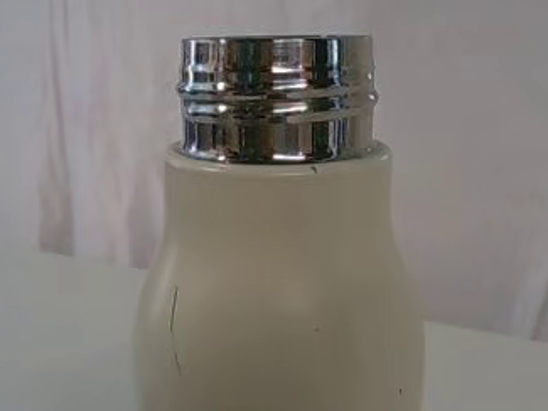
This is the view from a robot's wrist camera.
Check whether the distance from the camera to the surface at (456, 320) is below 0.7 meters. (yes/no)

yes

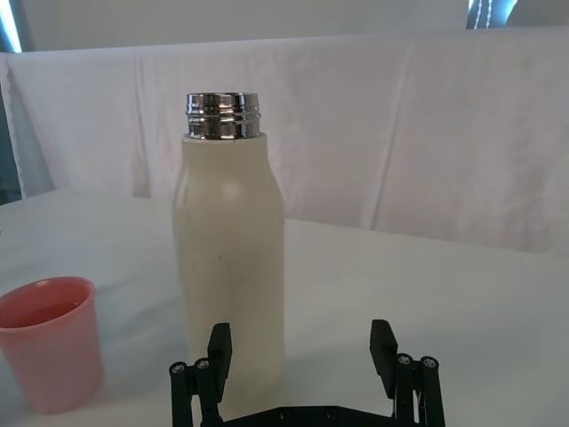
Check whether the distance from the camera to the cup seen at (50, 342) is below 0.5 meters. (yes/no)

yes

